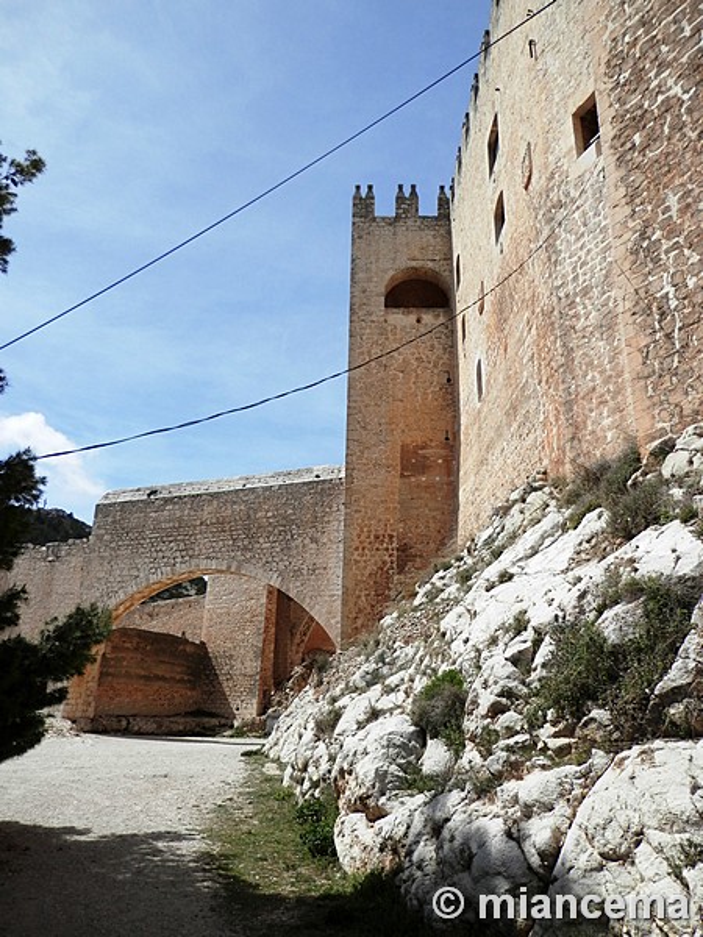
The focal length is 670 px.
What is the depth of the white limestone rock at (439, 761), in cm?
539.1
